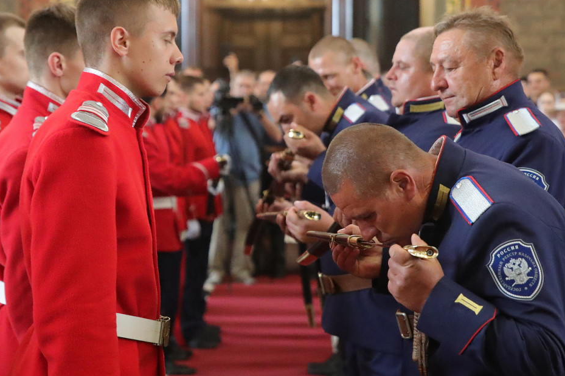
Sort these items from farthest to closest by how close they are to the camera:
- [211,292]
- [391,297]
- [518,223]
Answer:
[211,292] → [391,297] → [518,223]

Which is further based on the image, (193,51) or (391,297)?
(193,51)

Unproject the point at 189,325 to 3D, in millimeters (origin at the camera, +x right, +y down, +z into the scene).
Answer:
(-626, 922, 6304)

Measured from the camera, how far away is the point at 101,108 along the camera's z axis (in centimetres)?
187

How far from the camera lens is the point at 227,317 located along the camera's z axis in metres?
7.20

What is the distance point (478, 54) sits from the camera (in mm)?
2846

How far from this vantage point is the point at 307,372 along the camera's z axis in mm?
5636

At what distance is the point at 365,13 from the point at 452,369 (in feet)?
35.7

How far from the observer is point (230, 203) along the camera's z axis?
8498mm

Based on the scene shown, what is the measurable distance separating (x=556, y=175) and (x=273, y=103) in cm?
151

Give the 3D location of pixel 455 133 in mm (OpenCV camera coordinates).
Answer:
(596, -186, 3199)

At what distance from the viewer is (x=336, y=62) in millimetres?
4474

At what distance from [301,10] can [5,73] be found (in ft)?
52.2

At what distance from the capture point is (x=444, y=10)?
11.4m

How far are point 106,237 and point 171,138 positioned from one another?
4.14m

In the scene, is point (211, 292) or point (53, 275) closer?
point (53, 275)

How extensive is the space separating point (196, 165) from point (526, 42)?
24.3 ft

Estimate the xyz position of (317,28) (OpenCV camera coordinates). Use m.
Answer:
(0.71, -3.20, 18.50)

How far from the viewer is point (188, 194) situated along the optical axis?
542 centimetres

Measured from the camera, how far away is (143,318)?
76.6 inches

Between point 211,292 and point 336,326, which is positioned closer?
point 336,326

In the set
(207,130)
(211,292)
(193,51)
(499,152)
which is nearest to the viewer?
(499,152)

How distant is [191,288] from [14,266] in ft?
14.2
